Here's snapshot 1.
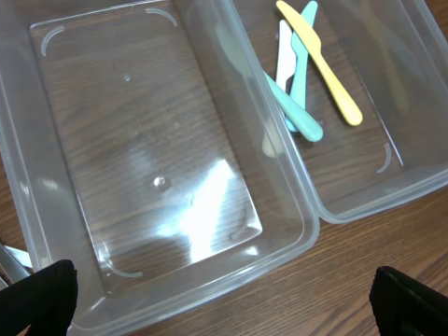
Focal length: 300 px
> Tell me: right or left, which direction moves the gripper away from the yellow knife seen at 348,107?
left
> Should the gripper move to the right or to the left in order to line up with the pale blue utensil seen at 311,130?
right
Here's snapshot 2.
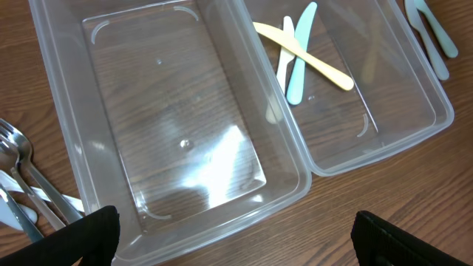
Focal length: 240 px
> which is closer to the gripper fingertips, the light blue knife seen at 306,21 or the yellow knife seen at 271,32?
yellow knife
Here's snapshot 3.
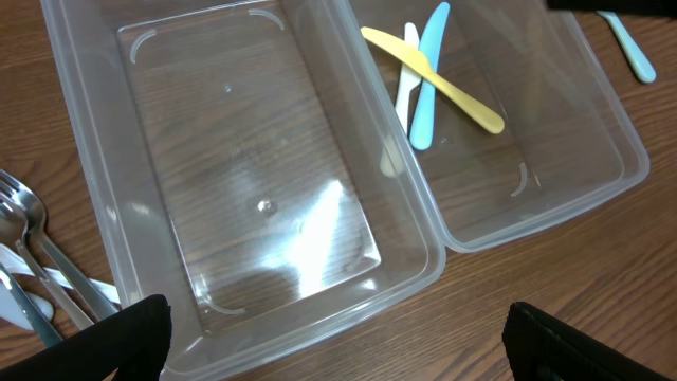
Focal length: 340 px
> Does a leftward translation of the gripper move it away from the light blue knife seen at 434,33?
yes
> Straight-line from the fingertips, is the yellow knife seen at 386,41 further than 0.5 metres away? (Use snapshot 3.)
no
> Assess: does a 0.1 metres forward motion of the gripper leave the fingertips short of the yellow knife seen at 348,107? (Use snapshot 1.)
yes
